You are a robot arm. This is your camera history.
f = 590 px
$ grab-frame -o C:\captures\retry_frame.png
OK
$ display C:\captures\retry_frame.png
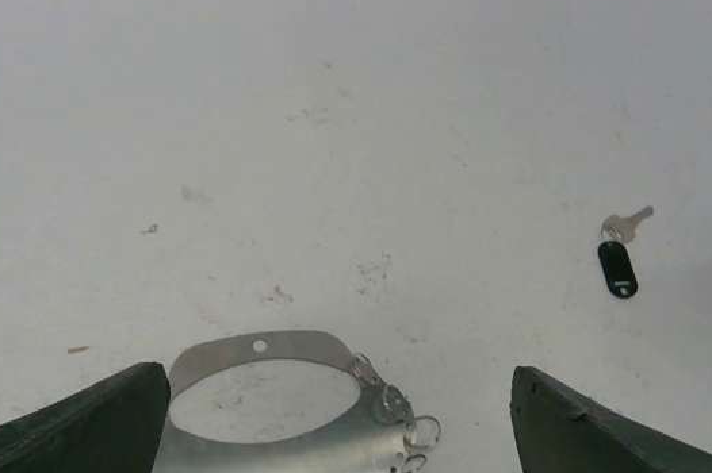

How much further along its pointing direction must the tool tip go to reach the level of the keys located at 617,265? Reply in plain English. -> 22.3 cm.
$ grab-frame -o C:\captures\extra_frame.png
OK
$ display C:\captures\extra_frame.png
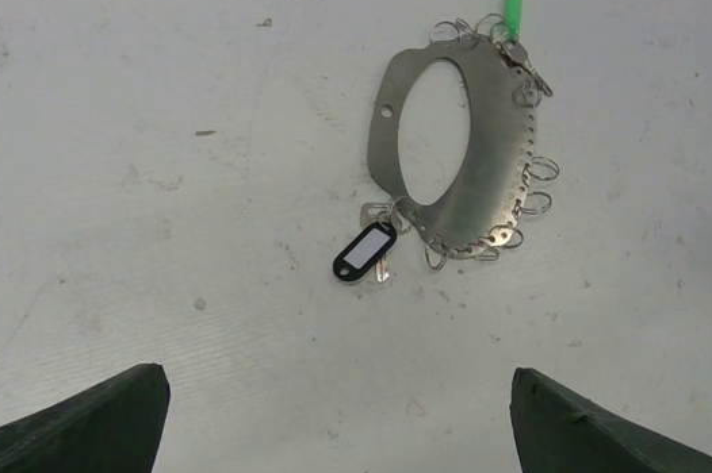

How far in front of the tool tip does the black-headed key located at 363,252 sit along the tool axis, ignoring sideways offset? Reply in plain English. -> 18.1 cm or so.
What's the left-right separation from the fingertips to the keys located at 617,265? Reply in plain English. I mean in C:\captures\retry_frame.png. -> Just about 19.8 cm right.
